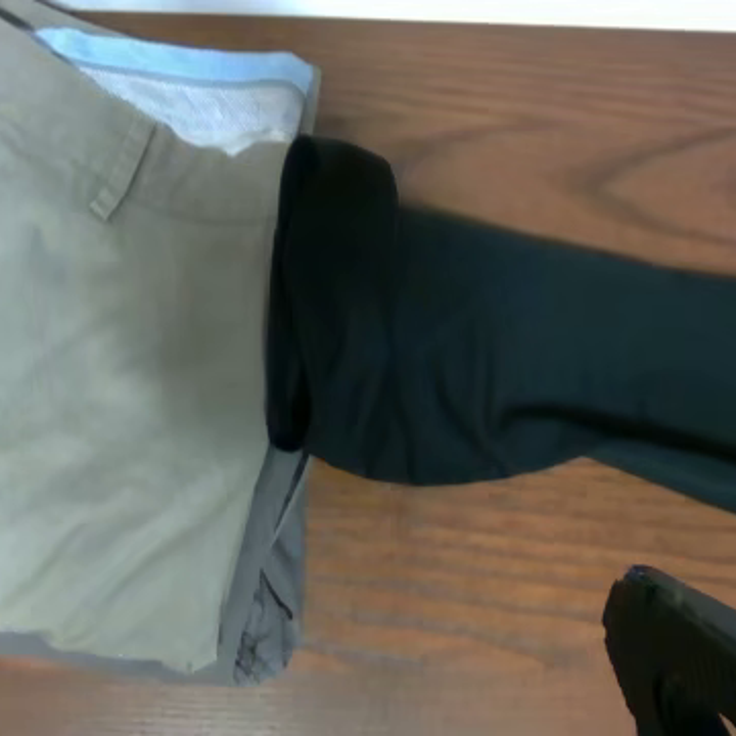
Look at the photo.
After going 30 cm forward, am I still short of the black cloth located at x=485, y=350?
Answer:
Nope.
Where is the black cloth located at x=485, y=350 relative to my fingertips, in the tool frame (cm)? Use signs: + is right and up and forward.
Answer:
(+9.4, -6.6, +23.3)
